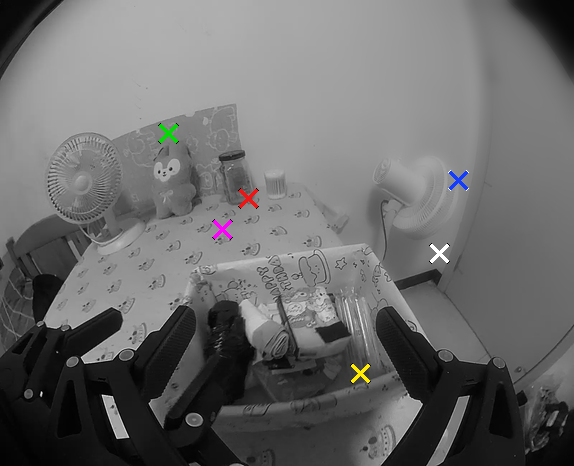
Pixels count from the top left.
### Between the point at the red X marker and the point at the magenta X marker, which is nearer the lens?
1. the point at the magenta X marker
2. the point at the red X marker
1

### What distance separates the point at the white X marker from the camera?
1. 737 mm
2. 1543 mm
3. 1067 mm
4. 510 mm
3

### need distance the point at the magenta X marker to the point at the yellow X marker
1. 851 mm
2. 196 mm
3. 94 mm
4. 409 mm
4

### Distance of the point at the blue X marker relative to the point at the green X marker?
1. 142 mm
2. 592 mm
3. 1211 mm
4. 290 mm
3

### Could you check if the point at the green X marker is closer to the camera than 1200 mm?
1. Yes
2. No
1

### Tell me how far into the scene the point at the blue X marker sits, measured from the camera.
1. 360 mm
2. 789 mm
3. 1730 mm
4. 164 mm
2

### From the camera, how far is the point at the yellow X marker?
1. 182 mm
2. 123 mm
1

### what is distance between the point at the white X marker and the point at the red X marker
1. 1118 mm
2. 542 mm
1

